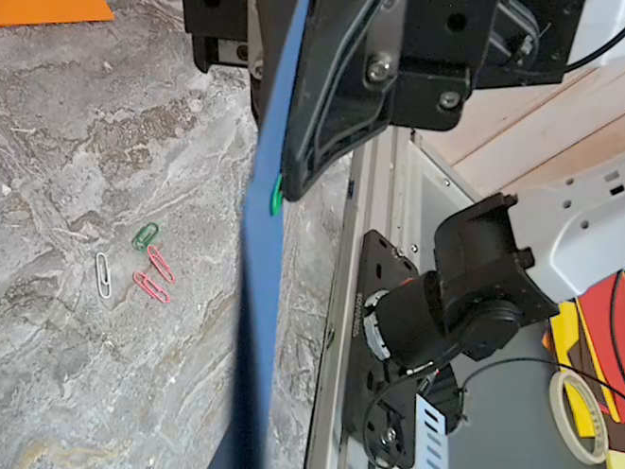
For my depth test, please say which of the spot at (363, 76) and the spot at (321, 399) is the farther object.
(a) the spot at (321, 399)
(b) the spot at (363, 76)
(a) the spot at (321, 399)
For my depth test, please say which of the spot at (567, 404) and the spot at (139, 343) is the farther object.
(a) the spot at (567, 404)
(b) the spot at (139, 343)
(a) the spot at (567, 404)
For my depth test, please say which of the spot at (306, 413) and the spot at (535, 155) is the farther object.
(a) the spot at (535, 155)
(b) the spot at (306, 413)
(a) the spot at (535, 155)
How far is the spot at (567, 404) away from the spot at (139, 343)?
(a) 26cm
(b) 52cm
(b) 52cm
Need depth of the spot at (159, 462) from the camera.
(a) 34cm
(b) 49cm
(a) 34cm
